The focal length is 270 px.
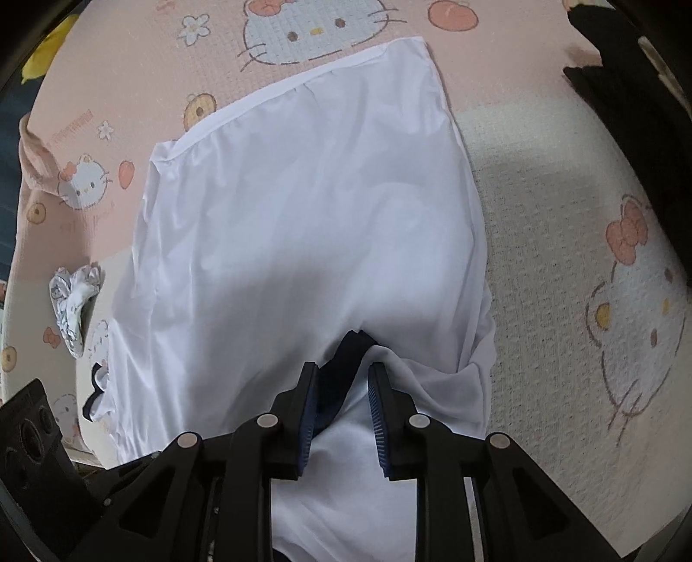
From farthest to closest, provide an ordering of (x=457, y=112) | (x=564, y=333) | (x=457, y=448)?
(x=457, y=112) → (x=564, y=333) → (x=457, y=448)

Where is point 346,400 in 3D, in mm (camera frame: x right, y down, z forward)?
(0, 45, 116)

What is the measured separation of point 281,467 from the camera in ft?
0.206

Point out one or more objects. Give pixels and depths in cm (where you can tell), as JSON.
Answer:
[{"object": "navy-edged cuff", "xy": [97, 389]}, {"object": "white garment", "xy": [303, 216], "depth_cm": 16.2}]

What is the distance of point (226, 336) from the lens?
0.164 m

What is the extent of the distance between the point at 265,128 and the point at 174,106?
215 mm

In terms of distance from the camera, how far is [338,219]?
151 millimetres

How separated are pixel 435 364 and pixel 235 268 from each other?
0.143 meters

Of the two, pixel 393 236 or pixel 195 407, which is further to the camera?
pixel 195 407

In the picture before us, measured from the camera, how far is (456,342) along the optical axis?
0.109 metres

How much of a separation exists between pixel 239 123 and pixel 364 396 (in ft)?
0.943

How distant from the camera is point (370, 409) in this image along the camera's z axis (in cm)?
10.8

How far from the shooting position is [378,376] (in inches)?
4.06

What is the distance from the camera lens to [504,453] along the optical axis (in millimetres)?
57

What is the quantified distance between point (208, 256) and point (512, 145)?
0.234m

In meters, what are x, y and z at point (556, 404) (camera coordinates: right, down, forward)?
(0.101, 0.050, 0.092)

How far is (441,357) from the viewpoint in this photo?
0.109 meters

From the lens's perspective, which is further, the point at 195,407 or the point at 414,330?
the point at 195,407
